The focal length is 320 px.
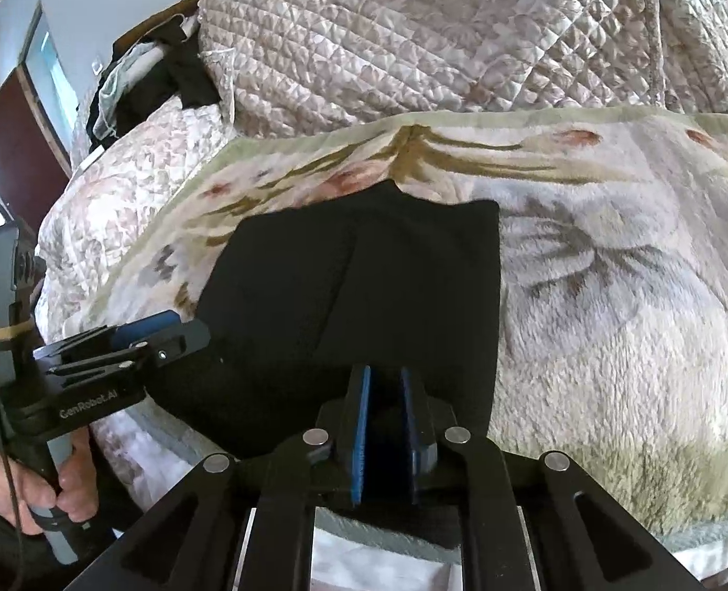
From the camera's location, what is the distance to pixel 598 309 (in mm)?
139

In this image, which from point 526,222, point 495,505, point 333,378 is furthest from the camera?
point 526,222

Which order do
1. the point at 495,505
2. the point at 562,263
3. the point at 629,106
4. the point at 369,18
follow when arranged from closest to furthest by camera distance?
the point at 495,505, the point at 562,263, the point at 629,106, the point at 369,18

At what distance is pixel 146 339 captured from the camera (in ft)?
0.487

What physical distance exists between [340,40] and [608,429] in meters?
0.594

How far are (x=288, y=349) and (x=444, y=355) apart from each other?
79mm

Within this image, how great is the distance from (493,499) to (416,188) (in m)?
0.270

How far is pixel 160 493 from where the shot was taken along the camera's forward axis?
160mm

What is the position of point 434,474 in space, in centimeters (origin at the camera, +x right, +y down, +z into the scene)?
(1.6, 4.2, 6.6)

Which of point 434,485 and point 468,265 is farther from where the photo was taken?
point 468,265

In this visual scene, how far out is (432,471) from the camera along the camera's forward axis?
0.220ft

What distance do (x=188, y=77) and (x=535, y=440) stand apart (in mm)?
770

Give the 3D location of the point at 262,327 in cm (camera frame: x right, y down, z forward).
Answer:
(-5.8, 1.8, 17.6)

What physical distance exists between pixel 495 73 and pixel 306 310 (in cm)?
42.9

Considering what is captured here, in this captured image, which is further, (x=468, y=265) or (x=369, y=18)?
(x=369, y=18)

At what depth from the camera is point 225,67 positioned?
0.473 m

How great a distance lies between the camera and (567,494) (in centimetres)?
5.1

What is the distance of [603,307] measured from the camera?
0.454ft

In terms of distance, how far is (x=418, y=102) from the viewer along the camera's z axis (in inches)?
17.03

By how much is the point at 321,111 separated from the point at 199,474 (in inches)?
22.37

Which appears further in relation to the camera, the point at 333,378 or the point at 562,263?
the point at 562,263

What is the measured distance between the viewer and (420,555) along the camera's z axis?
106mm

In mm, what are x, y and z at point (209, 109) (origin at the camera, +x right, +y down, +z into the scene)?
(-327, -383, 535)
